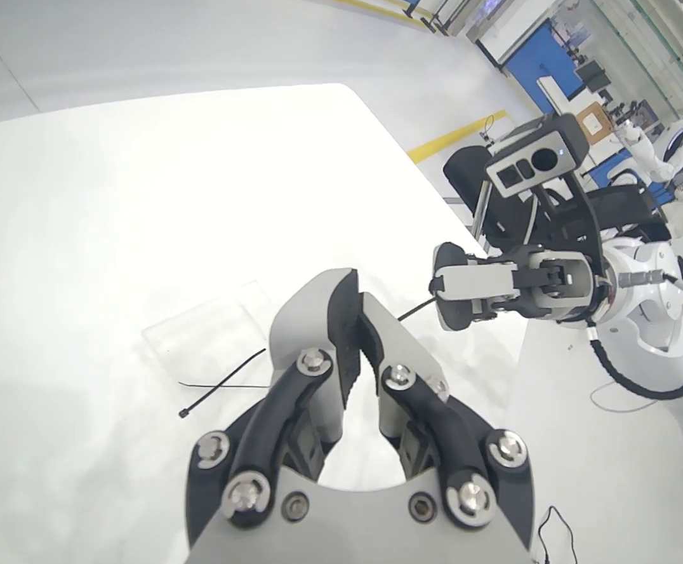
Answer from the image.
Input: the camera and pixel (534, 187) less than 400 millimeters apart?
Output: yes
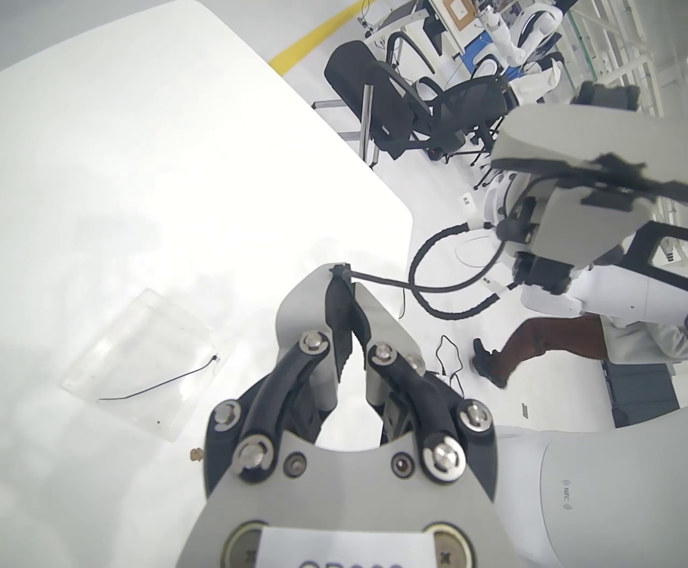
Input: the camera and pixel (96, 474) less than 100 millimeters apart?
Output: no
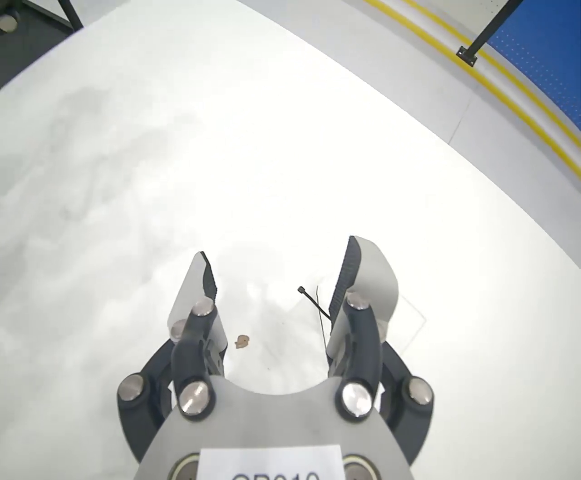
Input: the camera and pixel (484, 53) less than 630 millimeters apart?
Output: no
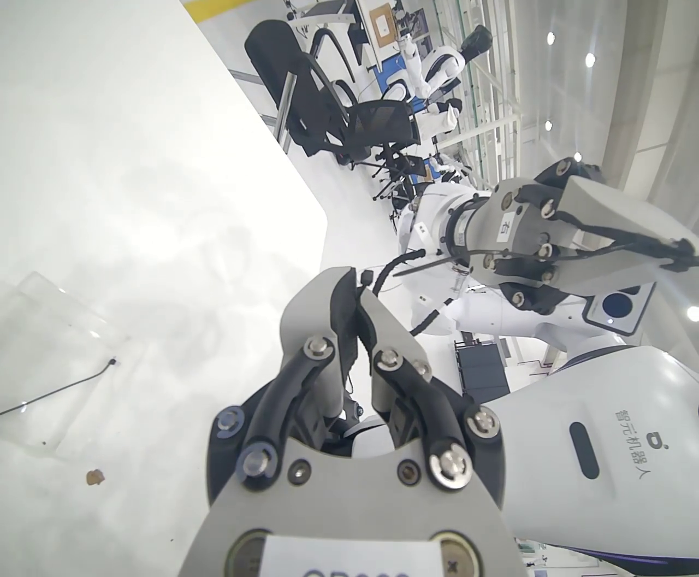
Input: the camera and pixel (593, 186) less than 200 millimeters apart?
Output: yes
